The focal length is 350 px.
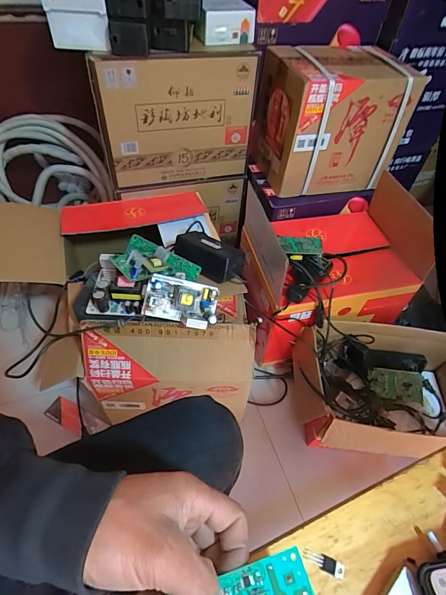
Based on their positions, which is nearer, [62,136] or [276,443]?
[276,443]

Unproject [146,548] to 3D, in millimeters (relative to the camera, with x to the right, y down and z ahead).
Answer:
(-43, 141, 196)

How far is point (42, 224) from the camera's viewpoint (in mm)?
856

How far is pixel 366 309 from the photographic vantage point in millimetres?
865

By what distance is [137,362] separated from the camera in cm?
62.9

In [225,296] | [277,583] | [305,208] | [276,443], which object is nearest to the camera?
[277,583]

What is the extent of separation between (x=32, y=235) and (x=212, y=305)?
513 mm

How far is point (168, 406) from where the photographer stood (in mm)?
407

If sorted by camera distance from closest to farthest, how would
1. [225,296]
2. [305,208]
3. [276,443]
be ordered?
[225,296] → [276,443] → [305,208]

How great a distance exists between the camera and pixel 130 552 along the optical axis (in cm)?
19.4

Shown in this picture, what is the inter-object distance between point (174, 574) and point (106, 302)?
47.8 cm

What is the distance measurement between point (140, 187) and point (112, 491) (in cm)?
87.0

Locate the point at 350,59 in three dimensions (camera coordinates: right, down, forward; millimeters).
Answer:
(310, -578, 843)

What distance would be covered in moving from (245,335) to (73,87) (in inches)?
30.87

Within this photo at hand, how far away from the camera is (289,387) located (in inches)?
36.94

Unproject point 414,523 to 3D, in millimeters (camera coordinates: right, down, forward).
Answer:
(158, 186, 287)

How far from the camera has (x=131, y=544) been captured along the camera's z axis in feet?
0.643

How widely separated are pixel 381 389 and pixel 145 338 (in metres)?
0.635

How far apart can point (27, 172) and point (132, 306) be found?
89.5cm

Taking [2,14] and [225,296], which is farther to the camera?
[2,14]

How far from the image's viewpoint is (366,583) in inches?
10.26

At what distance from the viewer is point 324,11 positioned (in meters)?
0.829

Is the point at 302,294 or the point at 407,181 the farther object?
the point at 407,181
